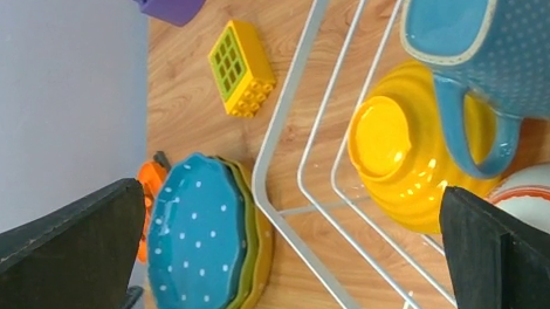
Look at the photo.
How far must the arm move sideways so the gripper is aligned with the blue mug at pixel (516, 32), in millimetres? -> Just about 93 mm to the right.
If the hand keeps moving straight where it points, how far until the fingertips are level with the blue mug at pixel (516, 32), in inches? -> 3.4 in along the approach axis.
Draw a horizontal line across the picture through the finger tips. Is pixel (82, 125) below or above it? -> Pixel (82, 125) appears above the finger tips in the picture.
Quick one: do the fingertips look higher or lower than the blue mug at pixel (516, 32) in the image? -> The fingertips are lower in the image.
